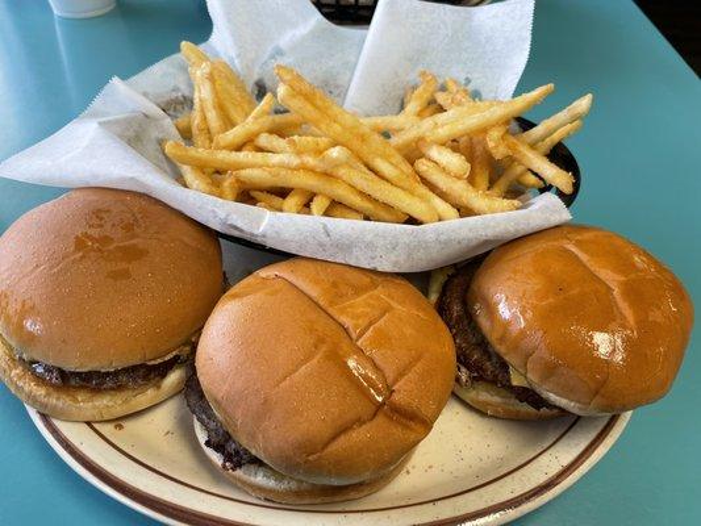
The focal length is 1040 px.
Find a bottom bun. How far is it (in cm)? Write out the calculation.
Position in the image: (288, 485)
Opposite edges: (207, 456), (380, 488)
Size in the image = sqrt((380 - 207)**2 + (488 - 456)**2) = 176 px
Real size ~ 6.9 cm
Depth = focal length * real size / size in the image = 1040 * 6.9 / 176 = 40.8 cm
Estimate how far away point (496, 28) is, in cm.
57.2
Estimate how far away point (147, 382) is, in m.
0.441
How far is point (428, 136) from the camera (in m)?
0.481
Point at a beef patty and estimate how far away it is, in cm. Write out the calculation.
Position in the image: (105, 376)
Opposite edges: (34, 375), (191, 359)
Size in the image = sqrt((191 - 34)**2 + (375 - 359)**2) = 158 px
Real size ~ 6.6 cm
Depth = focal length * real size / size in the image = 1040 * 6.6 / 158 = 43.4 cm
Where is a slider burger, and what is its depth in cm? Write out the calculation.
Position in the image: (317, 382)
Opposite edges: (196, 434), (443, 326)
Size in the image = sqrt((443 - 196)**2 + (434 - 326)**2) = 270 px
Real size ~ 10.5 cm
Depth = focal length * real size / size in the image = 1040 * 10.5 / 270 = 40.4 cm
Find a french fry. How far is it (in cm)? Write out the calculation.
Position in the image: (357, 140)
Opposite edges: (276, 70), (458, 216)
Size in the image = sqrt((458 - 276)**2 + (216 - 70)**2) = 233 px
Real size ~ 10.5 cm
Depth = focal length * real size / size in the image = 1040 * 10.5 / 233 = 46.9 cm
